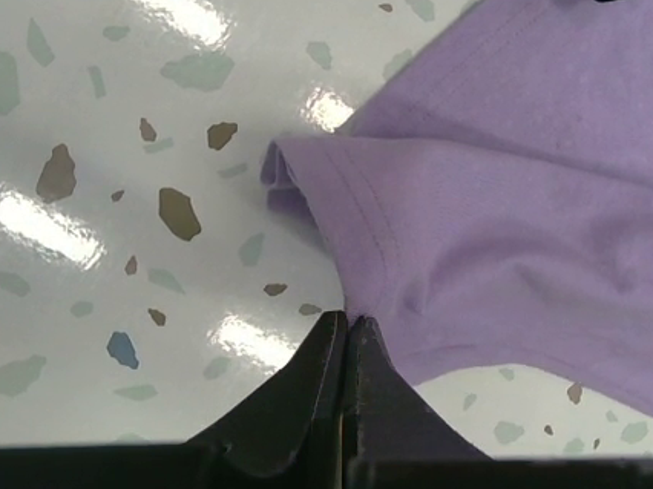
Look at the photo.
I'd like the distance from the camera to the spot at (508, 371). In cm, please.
26.6 cm
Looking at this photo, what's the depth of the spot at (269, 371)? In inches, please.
9.7 in
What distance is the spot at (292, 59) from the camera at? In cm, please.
22.2 cm
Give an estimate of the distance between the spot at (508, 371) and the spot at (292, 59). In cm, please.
16.4 cm
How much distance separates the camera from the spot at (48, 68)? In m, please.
0.209 m
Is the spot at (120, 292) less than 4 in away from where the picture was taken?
no
